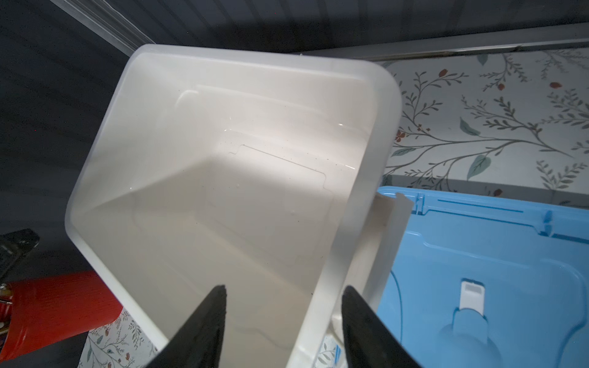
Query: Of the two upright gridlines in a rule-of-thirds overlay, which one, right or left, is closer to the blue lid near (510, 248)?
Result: Right.
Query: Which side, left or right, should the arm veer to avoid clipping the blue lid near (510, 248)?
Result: Left.
